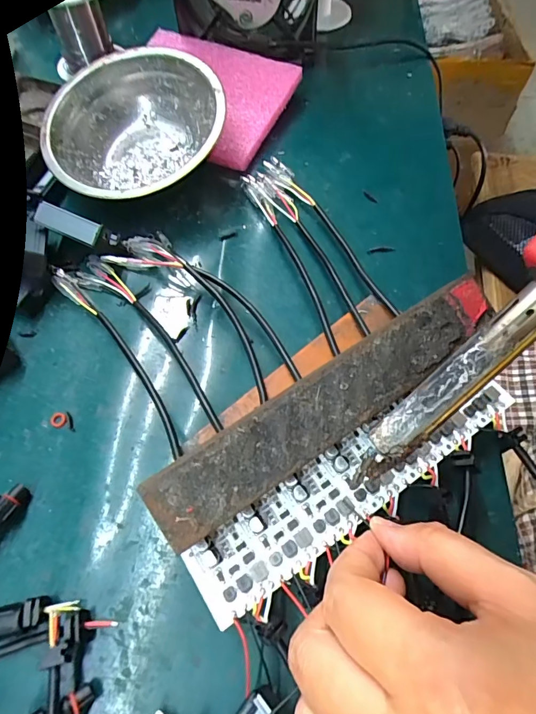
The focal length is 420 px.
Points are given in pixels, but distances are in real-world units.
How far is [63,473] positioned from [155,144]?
0.250 meters

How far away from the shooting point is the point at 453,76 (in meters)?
0.882

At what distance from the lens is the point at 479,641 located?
4.43 inches

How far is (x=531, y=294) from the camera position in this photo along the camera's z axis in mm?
149

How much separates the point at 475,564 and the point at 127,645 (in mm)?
151

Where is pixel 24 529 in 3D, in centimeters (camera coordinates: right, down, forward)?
(-12.2, 8.6, 21.2)

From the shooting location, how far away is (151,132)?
334 mm

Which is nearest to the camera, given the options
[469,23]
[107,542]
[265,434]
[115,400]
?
[265,434]

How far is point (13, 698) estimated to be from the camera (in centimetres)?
18.4

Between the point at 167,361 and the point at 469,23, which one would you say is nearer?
the point at 167,361

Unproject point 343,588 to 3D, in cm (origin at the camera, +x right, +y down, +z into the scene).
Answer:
(2.5, 7.6, 13.9)

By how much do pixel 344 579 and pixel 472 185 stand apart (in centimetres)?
68.0

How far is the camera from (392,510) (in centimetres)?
19.4

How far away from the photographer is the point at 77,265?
288 mm

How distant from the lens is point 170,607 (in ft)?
0.633

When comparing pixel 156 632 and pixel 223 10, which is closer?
pixel 156 632

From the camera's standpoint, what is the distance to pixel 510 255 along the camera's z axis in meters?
0.516

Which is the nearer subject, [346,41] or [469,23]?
[346,41]

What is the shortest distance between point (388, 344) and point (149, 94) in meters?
0.277

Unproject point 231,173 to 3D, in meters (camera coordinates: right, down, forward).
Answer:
(-0.028, -0.140, 0.324)

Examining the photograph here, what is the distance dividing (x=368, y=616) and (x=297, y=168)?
300mm

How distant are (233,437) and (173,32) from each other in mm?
376

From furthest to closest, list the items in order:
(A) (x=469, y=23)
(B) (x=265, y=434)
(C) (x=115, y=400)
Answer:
(A) (x=469, y=23), (C) (x=115, y=400), (B) (x=265, y=434)
